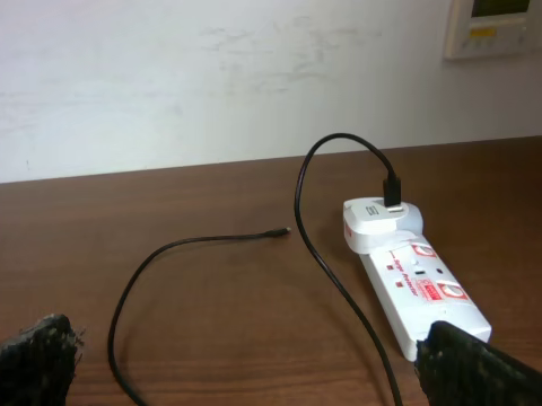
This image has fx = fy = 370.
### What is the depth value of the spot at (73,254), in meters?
I'd say 0.423m.

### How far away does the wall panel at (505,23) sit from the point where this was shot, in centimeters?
Around 55.0cm.

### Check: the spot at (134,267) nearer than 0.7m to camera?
Yes

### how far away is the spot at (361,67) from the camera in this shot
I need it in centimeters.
57.3cm from the camera.

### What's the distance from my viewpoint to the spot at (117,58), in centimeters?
It's about 53.1cm away.

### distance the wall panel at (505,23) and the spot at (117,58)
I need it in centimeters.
Best guess: 57.3cm.

